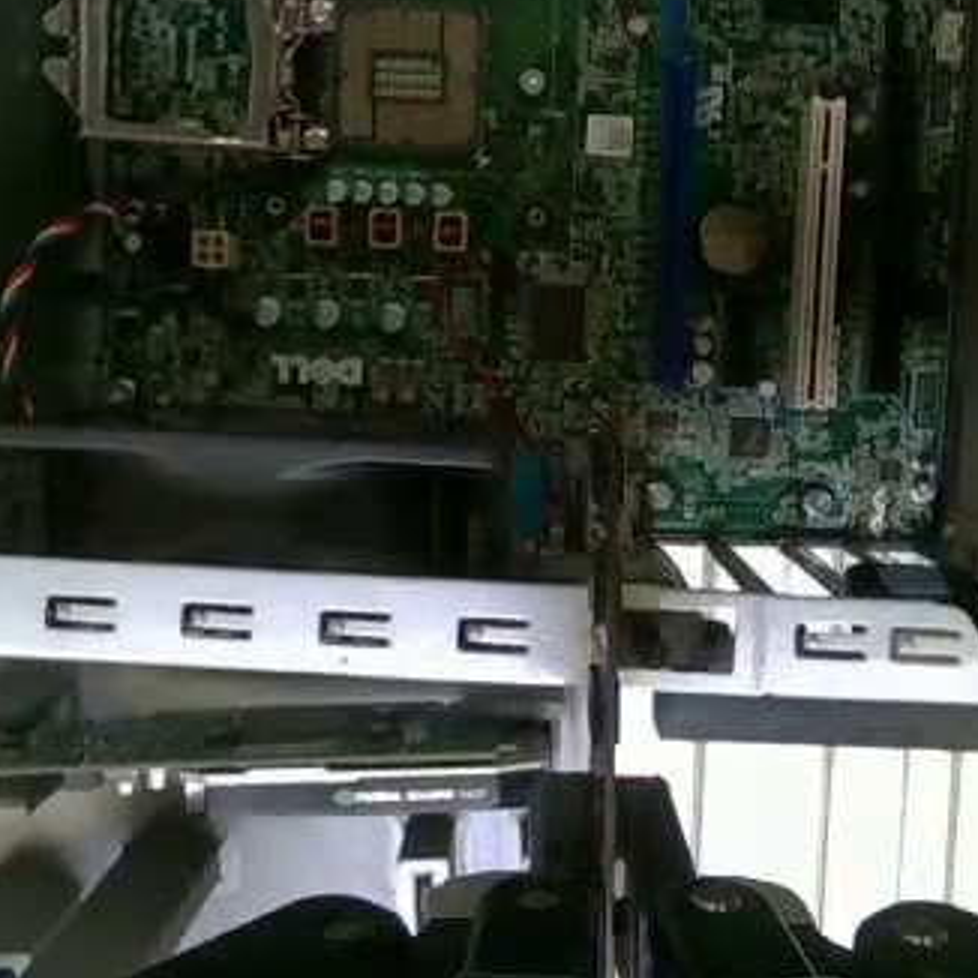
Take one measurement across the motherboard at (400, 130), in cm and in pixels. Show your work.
True size ≈ 24.2 cm
Edges: (88, 130), (961, 130)
Size in pixels = 961 - 88 = 873 px
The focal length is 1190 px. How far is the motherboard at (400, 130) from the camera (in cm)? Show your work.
Depth = focal length * true size / size in pixels = 1190 * 24.2 / 873 = 33.0 cm
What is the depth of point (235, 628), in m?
0.19
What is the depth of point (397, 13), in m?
0.33
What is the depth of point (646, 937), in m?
0.12
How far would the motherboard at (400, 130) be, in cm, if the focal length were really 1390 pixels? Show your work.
Depth = focal length * true size / size in pixels = 1390 * 24.2 / 873 = 38.5 cm
